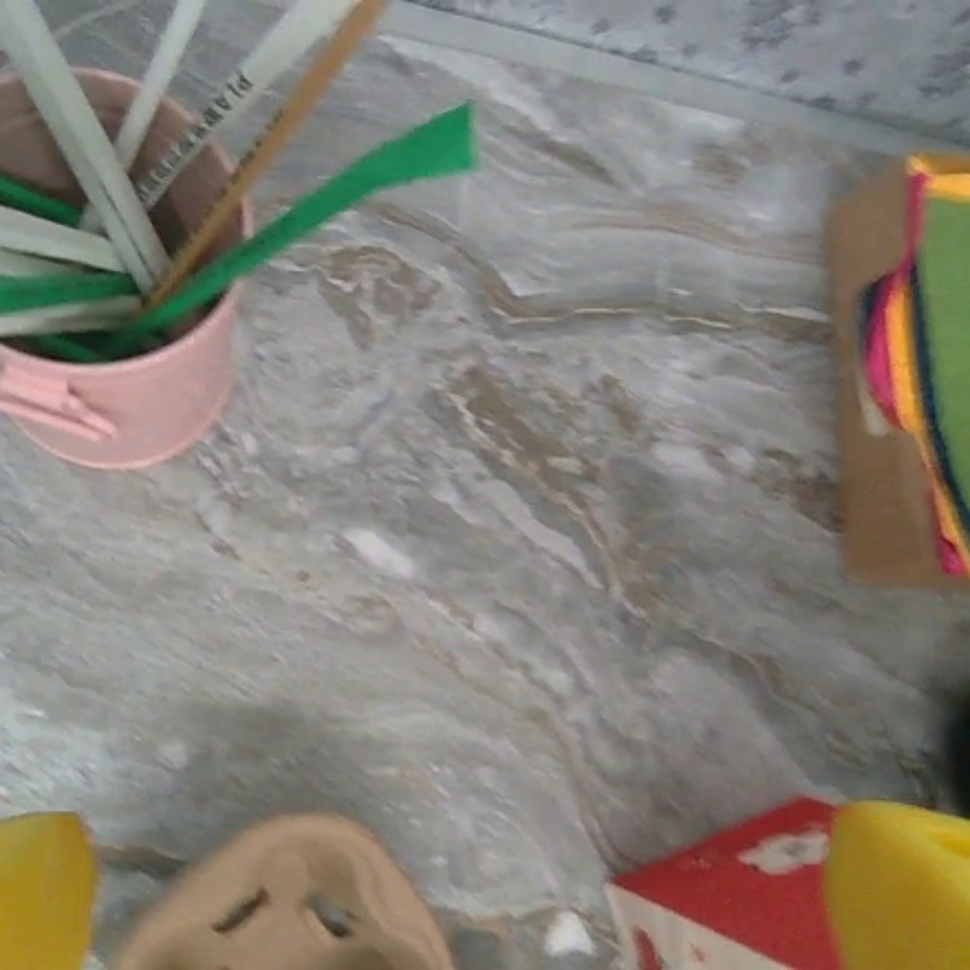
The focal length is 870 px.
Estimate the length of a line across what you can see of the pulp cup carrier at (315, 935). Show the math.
Physical size ≈ 10.3 cm
Edges: (128, 935), (442, 935)
Apparent size = 442 - 128 = 314 px
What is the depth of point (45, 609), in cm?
32.9
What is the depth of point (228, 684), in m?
0.342
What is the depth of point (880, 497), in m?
0.408
